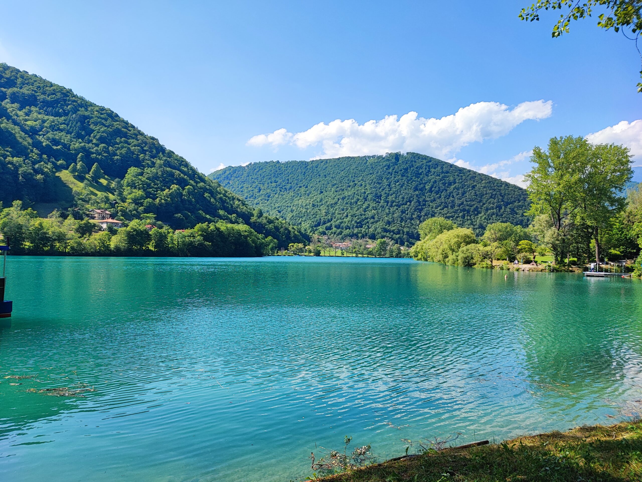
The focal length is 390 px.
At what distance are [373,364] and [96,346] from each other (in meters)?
10.4

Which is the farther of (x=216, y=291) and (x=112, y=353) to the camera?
(x=216, y=291)

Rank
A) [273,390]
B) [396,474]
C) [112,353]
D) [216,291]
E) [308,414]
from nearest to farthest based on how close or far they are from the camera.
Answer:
[396,474] → [308,414] → [273,390] → [112,353] → [216,291]

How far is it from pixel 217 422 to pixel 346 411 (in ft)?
9.67

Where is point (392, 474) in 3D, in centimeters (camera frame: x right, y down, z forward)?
(97, 314, 524)

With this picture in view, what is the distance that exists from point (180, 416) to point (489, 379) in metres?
8.88

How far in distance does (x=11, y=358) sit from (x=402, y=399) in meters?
12.7

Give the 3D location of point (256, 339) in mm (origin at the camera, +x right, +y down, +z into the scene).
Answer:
(-2804, 4236, 16875)

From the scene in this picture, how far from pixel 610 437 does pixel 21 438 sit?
424 inches

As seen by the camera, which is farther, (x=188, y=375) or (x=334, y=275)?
(x=334, y=275)

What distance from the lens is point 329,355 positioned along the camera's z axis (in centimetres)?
1453

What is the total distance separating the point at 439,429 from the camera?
324 inches

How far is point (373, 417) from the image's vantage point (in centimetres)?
889

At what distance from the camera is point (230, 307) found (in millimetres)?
25016

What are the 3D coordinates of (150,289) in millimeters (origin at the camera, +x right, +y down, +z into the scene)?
(-14775, 4192, 33875)

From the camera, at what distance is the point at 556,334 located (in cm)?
1888

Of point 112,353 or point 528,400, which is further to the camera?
point 112,353

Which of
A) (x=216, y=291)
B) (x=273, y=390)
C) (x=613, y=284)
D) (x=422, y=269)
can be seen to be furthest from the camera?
(x=422, y=269)

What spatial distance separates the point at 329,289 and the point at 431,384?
26950 mm

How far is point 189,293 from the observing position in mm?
31969

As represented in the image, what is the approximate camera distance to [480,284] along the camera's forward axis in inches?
1737

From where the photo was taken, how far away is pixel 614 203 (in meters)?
62.1

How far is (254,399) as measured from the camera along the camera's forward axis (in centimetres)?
995
